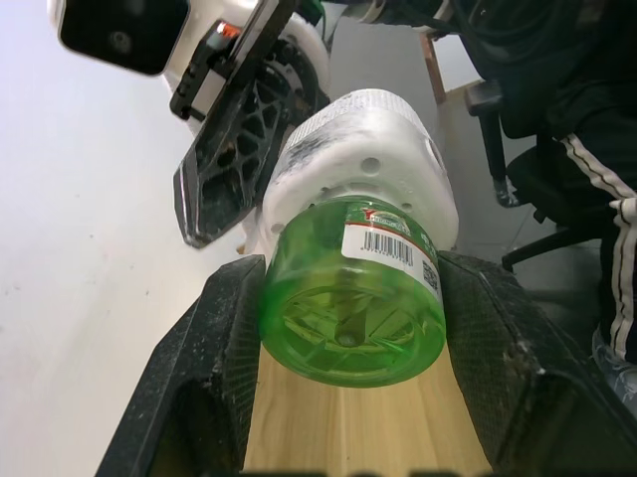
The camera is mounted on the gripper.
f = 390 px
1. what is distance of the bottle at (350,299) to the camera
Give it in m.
0.081 meters
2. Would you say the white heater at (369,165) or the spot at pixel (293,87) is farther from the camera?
the spot at pixel (293,87)
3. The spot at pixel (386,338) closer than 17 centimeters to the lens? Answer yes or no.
yes
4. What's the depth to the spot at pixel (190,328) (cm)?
6.7 centimeters
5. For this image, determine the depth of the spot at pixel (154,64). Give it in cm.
15.6 centimeters
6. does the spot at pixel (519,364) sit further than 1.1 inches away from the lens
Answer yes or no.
yes
